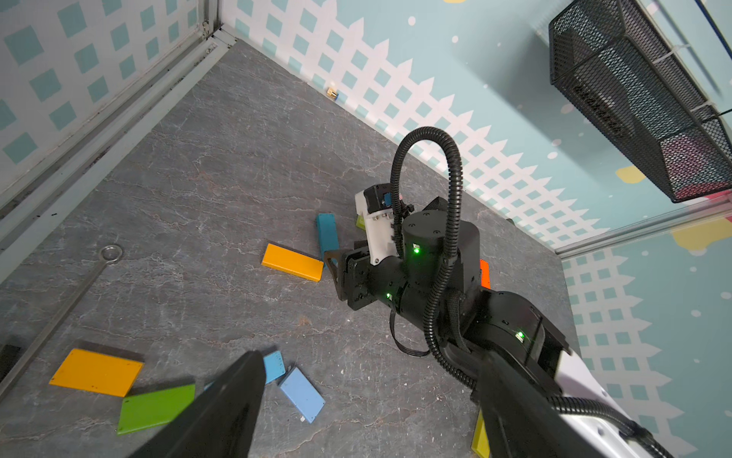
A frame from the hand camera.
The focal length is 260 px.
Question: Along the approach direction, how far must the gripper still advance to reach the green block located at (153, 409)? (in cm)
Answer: About 9.1 centimetres, forward only.

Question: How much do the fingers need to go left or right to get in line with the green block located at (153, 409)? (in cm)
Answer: Best guess: 22.1 centimetres to the left.

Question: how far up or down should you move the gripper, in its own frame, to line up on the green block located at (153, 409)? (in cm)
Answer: Should be 19.1 centimetres down.

